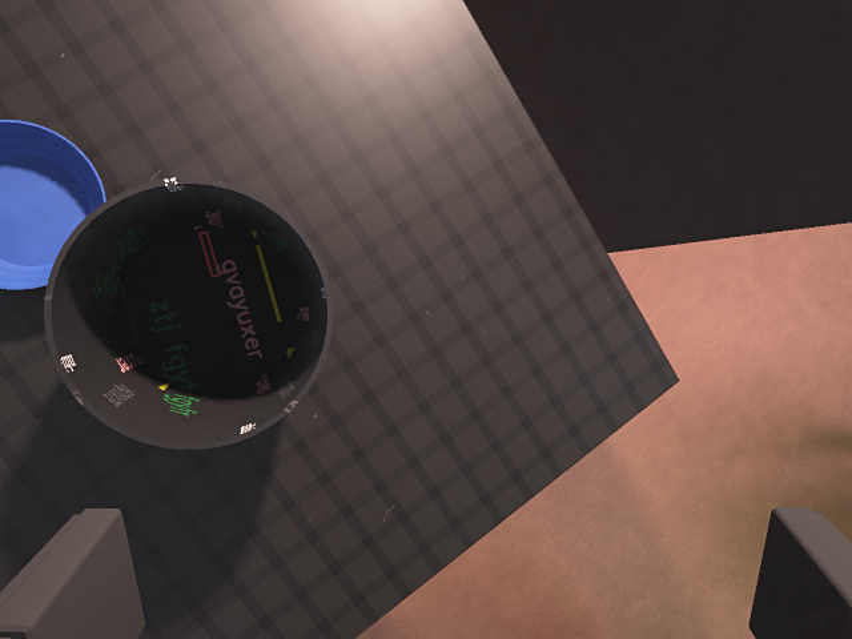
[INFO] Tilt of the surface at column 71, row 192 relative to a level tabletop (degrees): 0
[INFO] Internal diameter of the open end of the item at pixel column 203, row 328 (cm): 11.7
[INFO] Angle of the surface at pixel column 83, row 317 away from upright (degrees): 3
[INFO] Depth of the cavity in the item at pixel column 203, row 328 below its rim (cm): 10.7
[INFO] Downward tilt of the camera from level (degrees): 75
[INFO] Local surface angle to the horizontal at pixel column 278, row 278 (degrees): 0
